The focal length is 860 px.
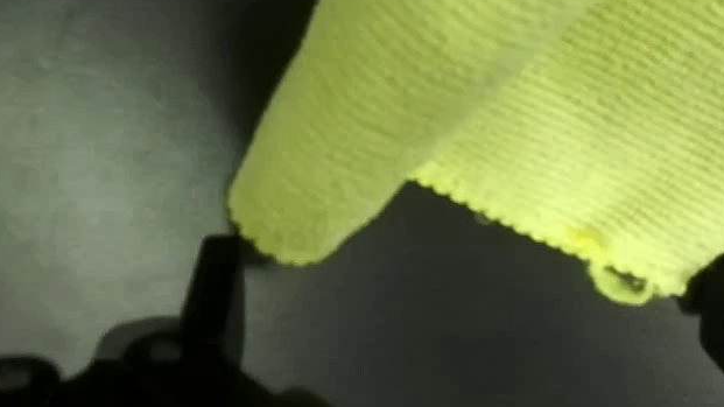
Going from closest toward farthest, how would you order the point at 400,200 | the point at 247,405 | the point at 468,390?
the point at 247,405 < the point at 400,200 < the point at 468,390

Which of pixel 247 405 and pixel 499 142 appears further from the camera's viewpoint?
pixel 499 142

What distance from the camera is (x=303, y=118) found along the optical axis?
5.04 inches

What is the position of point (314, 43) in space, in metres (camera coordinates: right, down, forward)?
(-0.007, -0.024, 0.125)

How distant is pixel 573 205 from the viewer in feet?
0.49

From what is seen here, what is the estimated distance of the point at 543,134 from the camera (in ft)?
0.48

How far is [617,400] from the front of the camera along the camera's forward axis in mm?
181

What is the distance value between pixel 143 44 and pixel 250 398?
7.1 cm

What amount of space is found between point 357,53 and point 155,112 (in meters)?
0.05

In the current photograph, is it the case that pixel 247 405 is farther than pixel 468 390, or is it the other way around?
pixel 468 390

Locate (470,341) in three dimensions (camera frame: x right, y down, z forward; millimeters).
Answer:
(22, 28, 176)

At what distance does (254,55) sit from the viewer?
0.14 m

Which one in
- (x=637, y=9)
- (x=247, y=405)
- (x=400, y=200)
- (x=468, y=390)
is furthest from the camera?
(x=468, y=390)

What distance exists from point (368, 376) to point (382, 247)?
0.106 ft

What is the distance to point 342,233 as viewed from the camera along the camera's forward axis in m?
0.14

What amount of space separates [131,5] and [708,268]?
0.11 m

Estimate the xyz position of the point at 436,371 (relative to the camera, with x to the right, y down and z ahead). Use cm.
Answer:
(1.5, 3.4, 18.0)

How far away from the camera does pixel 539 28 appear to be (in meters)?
0.11

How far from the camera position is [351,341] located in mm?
177

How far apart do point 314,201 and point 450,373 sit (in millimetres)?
63

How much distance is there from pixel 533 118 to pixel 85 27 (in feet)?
0.25

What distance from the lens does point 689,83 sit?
0.14 metres
